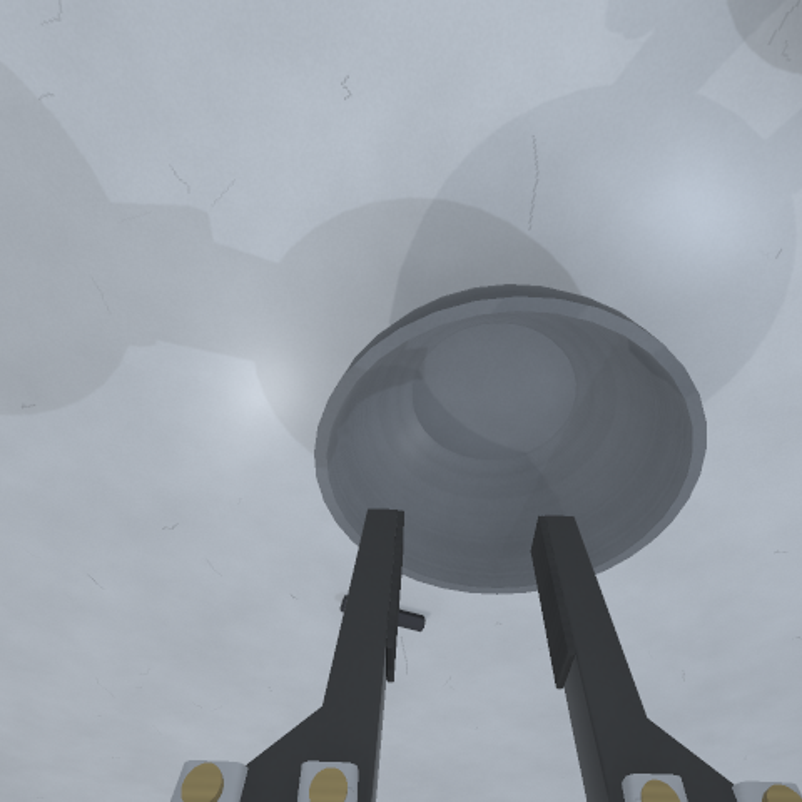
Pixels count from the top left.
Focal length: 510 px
### Lateral offset, tool tip to the bowl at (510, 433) (inches)? Answer in JSON. Use signs: + is right.
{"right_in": 0.6}

### Can you confirm the jaws are lined up with pixel (304, 405) to within 0.82 inches? Answer in JSON.
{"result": false}

### I need to center on pixel (749, 14). Shift left or right? Answer in JSON.
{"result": "right"}

### What lateral offset separates pixel (430, 335) from the gripper's fingertips (inches)? Answer in JSON. Positive means right.
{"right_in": -0.3}

### Along the line the hand is pointing, how far ahead of the fingertips does the bowl lie (inches)? Answer in JSON.
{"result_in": 2.1}

